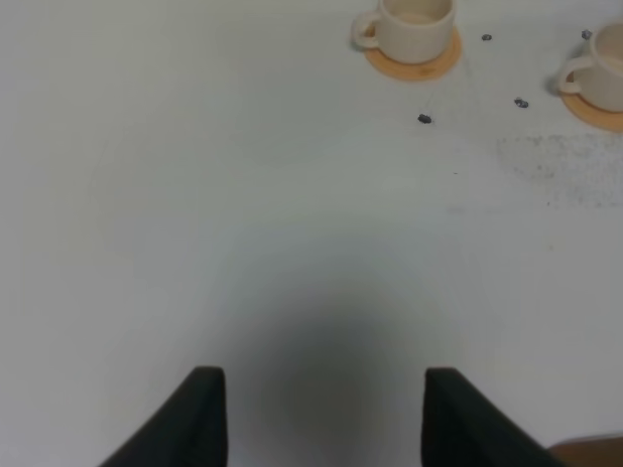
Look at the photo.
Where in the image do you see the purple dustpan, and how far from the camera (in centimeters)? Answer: I don't see the purple dustpan anywhere in the frame.
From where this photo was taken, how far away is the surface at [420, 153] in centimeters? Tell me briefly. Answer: 42.3 cm from the camera.
